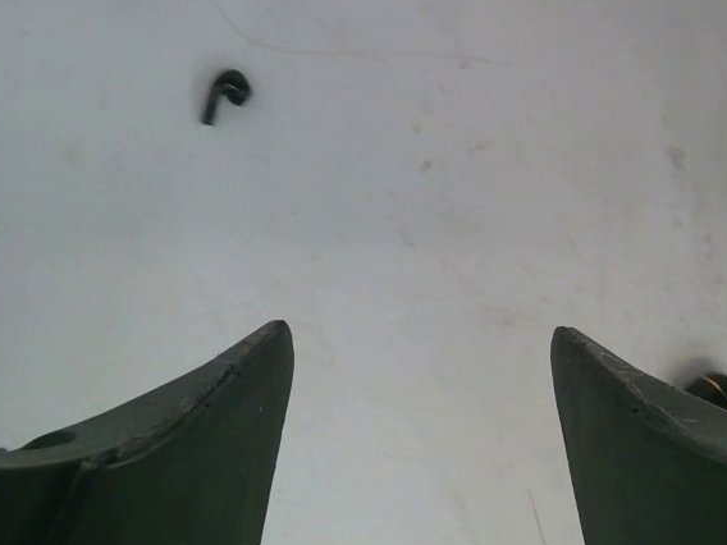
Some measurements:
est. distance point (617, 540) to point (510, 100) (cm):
25.7
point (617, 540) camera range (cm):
9.4
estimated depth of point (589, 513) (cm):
11.1
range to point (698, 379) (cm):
29.2
